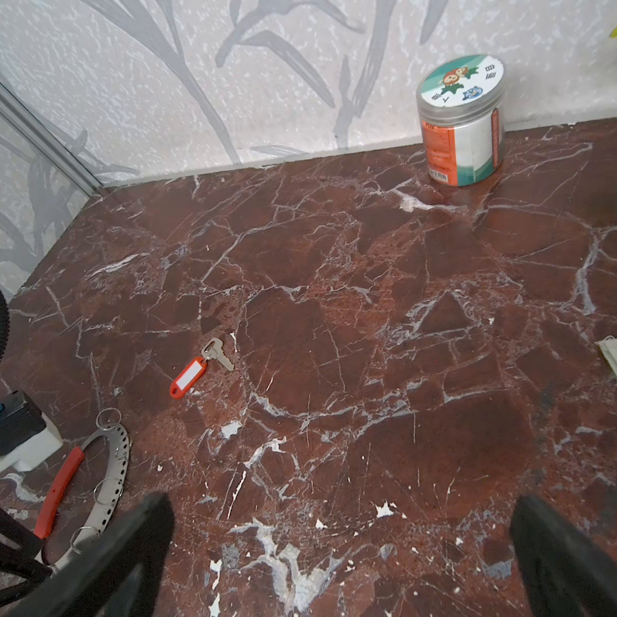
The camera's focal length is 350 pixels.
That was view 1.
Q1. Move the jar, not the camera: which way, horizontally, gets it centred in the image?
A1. left

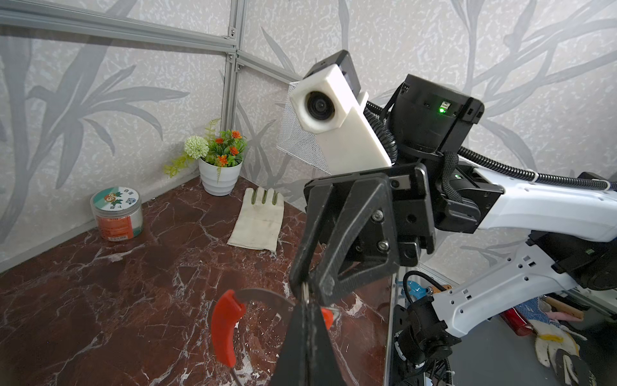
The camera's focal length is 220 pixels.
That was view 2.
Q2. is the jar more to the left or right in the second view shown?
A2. left

